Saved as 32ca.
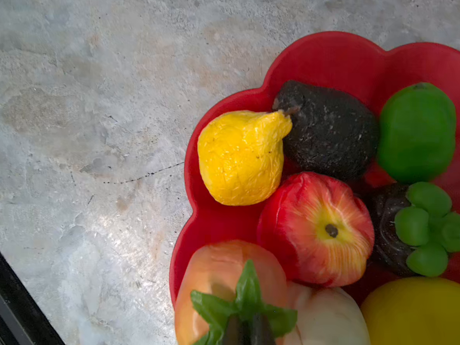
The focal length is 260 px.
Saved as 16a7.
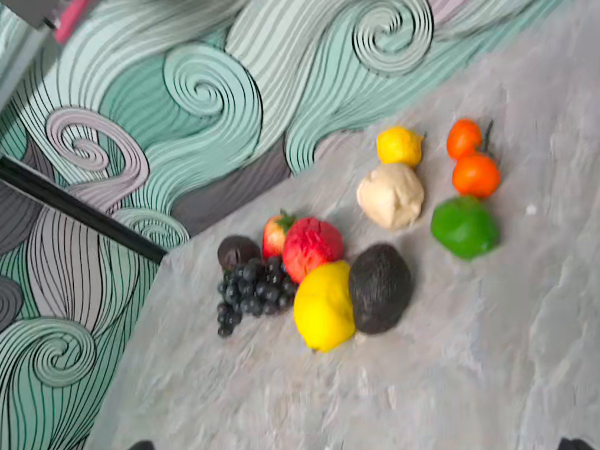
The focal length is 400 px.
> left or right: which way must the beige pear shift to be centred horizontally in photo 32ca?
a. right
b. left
b
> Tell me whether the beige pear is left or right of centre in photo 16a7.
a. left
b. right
b
